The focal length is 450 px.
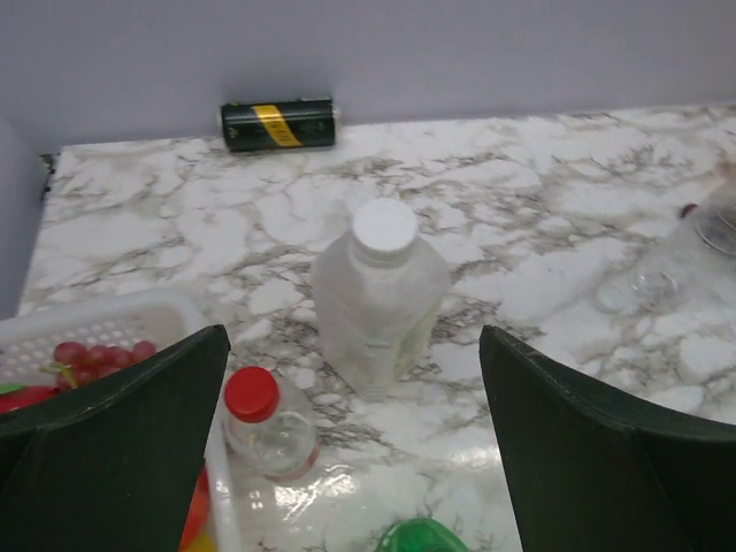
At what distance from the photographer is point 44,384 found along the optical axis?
0.365 metres

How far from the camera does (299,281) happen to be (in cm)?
49.6

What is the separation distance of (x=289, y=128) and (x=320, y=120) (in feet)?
0.129

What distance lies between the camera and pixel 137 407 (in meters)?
0.094

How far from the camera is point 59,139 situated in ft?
1.893

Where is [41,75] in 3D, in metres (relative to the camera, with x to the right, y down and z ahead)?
(-0.370, -0.232, 0.501)

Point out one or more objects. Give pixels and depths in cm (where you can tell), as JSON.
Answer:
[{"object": "red cap", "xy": [251, 392], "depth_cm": 26.0}, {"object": "small green bottle", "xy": [423, 537]}]

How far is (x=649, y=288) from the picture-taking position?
50.9 cm

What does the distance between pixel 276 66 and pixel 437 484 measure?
488 mm

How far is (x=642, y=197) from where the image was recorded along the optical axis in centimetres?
57.5

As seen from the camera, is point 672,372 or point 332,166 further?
point 332,166

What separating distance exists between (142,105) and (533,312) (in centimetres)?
52.8

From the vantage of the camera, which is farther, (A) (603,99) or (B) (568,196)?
(A) (603,99)

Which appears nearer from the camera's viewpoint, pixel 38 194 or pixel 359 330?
pixel 359 330

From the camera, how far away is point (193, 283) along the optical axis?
0.489 meters

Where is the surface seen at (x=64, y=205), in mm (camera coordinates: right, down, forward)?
(-366, -91, 533)

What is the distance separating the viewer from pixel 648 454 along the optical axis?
60mm

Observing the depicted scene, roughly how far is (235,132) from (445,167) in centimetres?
26.8
